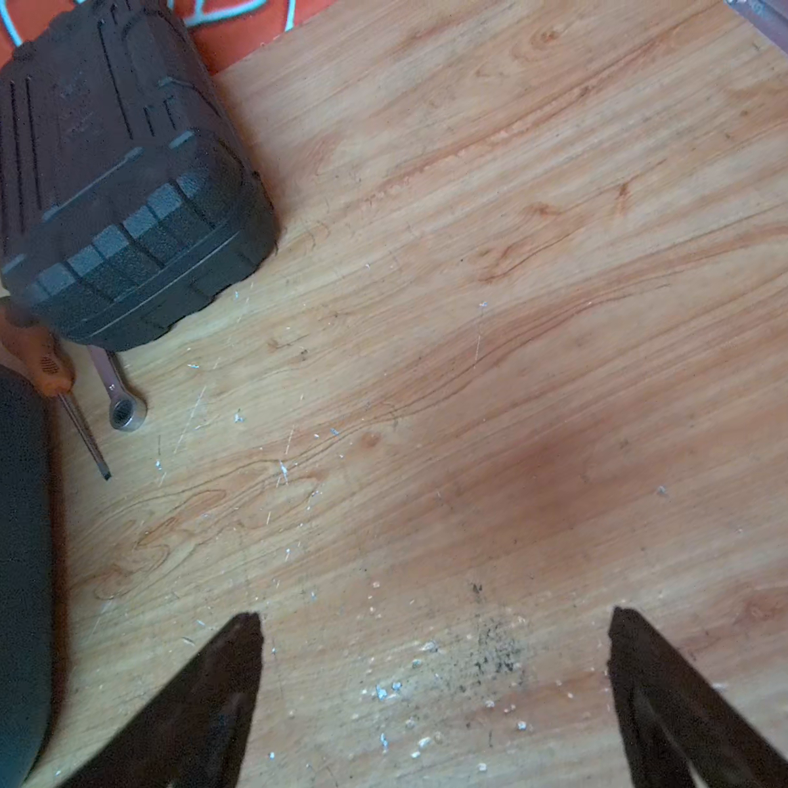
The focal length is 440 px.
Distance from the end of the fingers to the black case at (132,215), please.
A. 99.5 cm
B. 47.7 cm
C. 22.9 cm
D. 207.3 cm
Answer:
C. 22.9 cm
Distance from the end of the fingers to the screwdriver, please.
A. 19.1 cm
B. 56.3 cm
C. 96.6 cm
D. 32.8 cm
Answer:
D. 32.8 cm
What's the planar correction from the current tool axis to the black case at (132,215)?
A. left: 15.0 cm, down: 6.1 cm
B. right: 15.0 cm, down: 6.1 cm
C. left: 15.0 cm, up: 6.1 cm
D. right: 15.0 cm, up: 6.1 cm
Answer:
C. left: 15.0 cm, up: 6.1 cm
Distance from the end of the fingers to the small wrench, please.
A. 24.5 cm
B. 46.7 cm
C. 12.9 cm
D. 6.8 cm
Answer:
A. 24.5 cm
